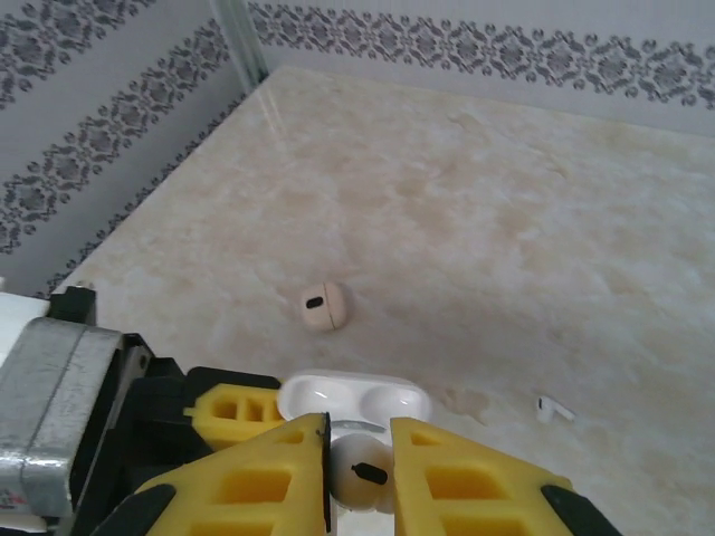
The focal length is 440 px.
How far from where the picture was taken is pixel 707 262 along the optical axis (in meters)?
0.43

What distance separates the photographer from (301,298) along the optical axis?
461 mm

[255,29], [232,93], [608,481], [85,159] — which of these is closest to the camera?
[608,481]

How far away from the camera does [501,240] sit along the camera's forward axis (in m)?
0.48

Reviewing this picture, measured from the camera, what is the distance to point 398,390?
0.17 meters

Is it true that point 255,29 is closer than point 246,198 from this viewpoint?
No

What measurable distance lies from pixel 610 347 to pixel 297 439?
400 millimetres

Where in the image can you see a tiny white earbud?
(360, 474)

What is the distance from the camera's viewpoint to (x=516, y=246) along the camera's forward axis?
47.7 cm

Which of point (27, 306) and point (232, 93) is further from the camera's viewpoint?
point (232, 93)

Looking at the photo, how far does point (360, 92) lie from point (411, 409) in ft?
2.04

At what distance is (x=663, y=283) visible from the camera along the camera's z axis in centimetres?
42.4

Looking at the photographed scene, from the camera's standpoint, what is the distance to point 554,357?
401 mm

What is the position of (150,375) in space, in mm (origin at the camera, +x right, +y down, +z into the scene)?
(-94, 47, 198)

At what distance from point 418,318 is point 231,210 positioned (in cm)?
29.9

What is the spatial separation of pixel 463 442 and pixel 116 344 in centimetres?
9.6

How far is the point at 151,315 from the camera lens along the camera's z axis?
0.51 metres

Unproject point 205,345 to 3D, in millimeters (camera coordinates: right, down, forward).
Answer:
(-165, 79, 473)
